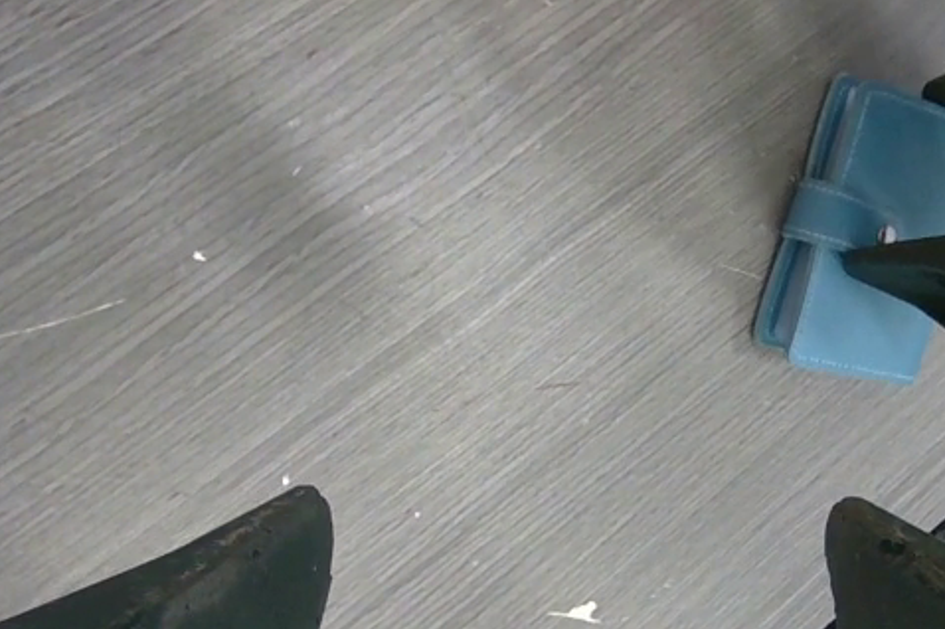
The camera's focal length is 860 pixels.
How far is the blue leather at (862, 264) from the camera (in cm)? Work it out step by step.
True span ≈ 10.4 cm
Opposite edges: (827, 371), (917, 97)
Span in the image = √((917 − 827)² + (371 − 97)²) = 288 px
Distance = focal length × true span ÷ span in the image = 860 × 10.4 ÷ 288 = 31.1 cm
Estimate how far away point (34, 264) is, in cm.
22.1
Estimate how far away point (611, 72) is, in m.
0.28
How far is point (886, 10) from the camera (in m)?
0.32
